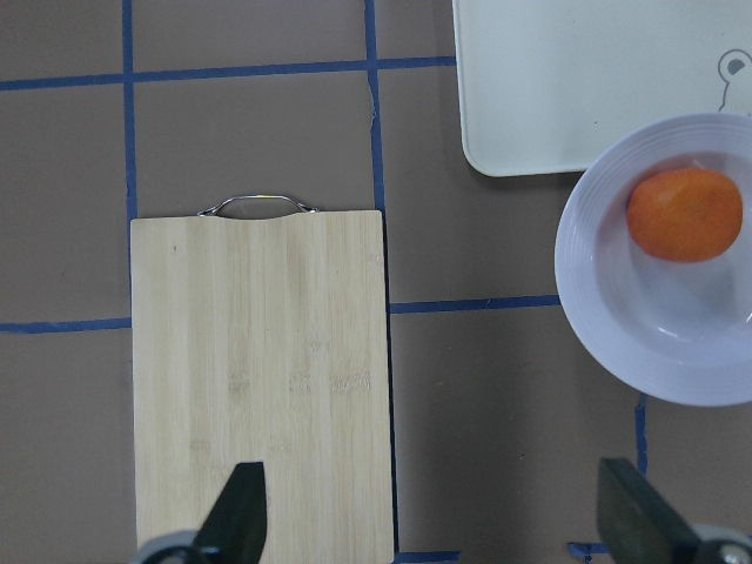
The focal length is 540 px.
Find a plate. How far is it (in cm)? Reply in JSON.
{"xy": [666, 326], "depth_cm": 49.0}
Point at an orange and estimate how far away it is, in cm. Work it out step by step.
Location: (685, 210)
Endpoints: (685, 168), (685, 261)
Apparent span = 261 − 168 = 93 px
True span ≈ 7.5 cm
Distance = focal length × true span / apparent span = 540 × 7.5 / 93 = 43.5 cm
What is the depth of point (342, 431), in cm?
52.8
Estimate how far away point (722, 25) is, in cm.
53.3
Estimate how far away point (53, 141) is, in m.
0.55
